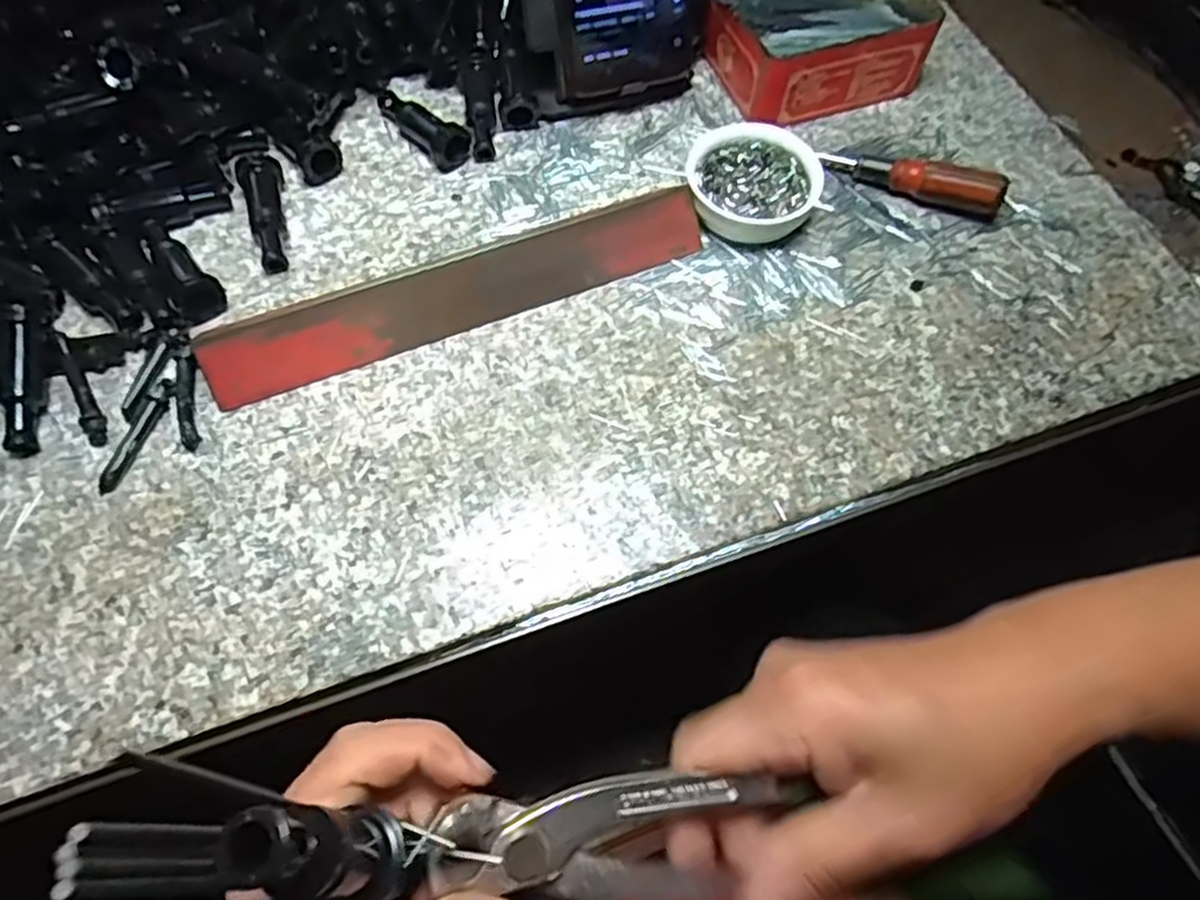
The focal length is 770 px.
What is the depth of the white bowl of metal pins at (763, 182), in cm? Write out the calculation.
Opposite edges: (685, 179), (824, 179)
Real size ≈ 7.7 cm
Size in the image = 824 - 685 = 139 px
Depth = focal length * real size / size in the image = 770 * 7.7 / 139 = 42.7 cm
